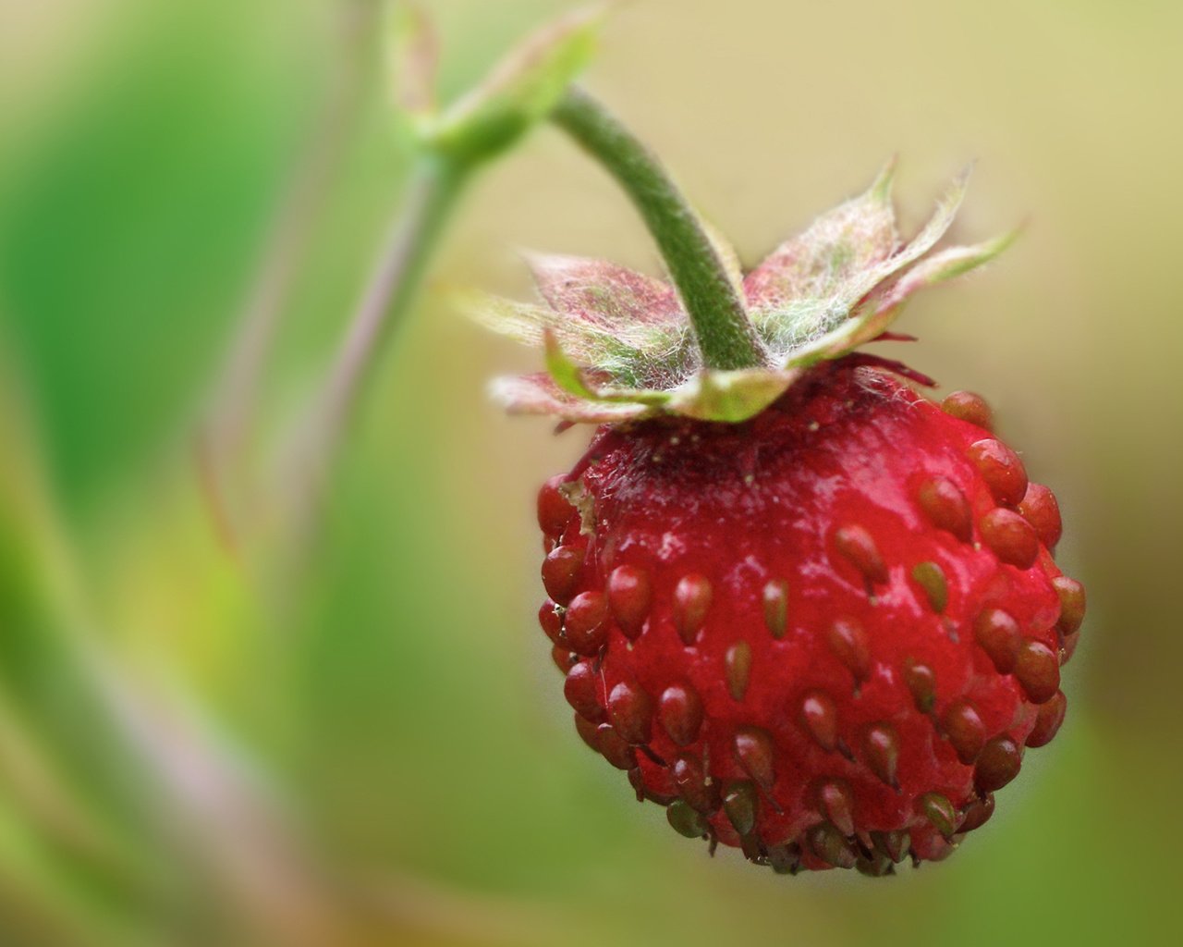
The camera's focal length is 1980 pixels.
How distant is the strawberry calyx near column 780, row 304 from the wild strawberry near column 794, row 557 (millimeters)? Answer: 6mm
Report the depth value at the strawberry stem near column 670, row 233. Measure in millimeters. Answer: 43mm
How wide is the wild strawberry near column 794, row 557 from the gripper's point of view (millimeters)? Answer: 11mm
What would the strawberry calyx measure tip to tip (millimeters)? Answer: 12mm
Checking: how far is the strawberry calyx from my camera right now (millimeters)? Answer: 46mm
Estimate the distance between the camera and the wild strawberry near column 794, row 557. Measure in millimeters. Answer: 43mm
